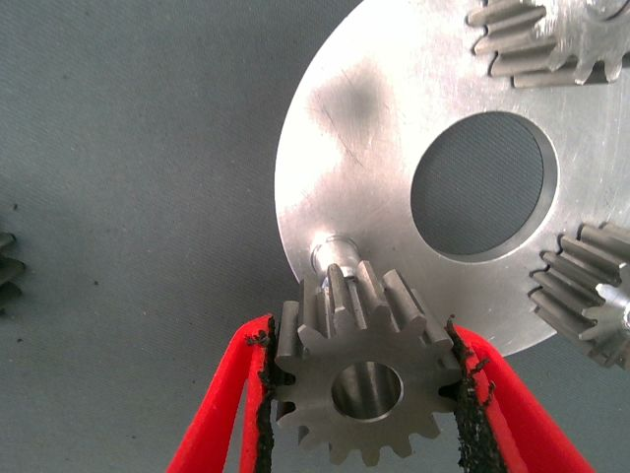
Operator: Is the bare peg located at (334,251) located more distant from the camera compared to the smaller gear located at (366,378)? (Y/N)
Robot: Y
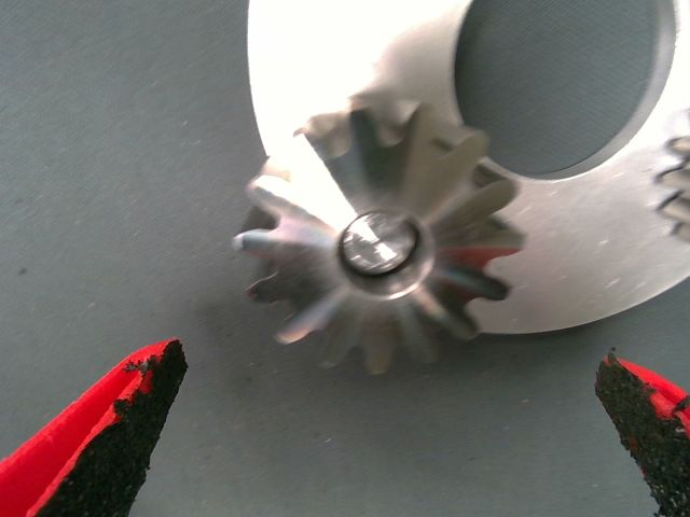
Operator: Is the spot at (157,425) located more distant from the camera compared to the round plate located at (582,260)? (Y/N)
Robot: N
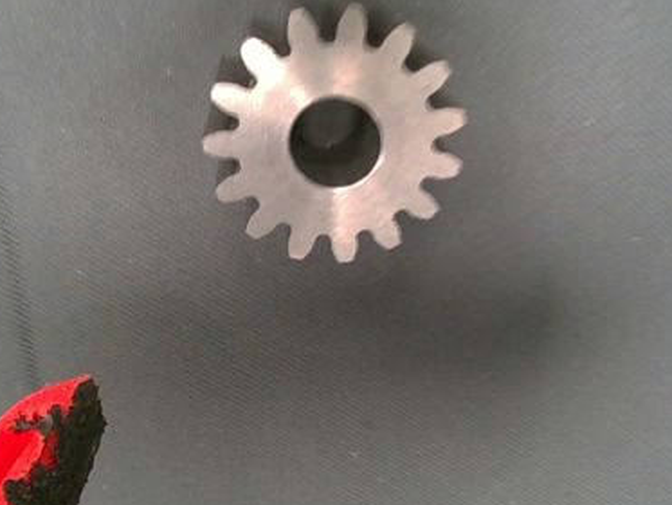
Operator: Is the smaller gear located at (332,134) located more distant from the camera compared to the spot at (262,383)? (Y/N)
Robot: N
